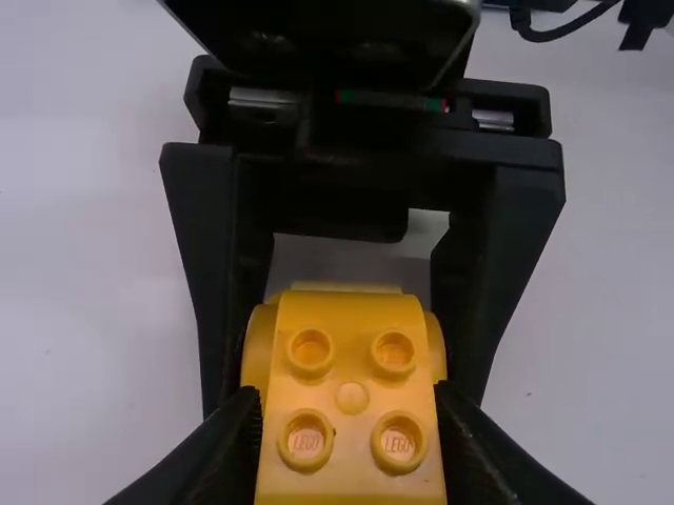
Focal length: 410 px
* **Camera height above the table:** 13.5 cm
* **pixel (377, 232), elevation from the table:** 2.0 cm
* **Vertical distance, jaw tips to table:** 4.0 cm
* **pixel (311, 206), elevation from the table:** 3.1 cm
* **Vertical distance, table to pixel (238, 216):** 5.7 cm
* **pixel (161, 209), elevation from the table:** 0.0 cm
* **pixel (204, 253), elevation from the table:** 5.1 cm
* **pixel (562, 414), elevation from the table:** 0.0 cm
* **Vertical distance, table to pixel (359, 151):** 7.0 cm
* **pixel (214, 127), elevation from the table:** 6.8 cm
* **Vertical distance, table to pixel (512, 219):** 6.2 cm
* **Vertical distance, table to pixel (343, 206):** 2.9 cm
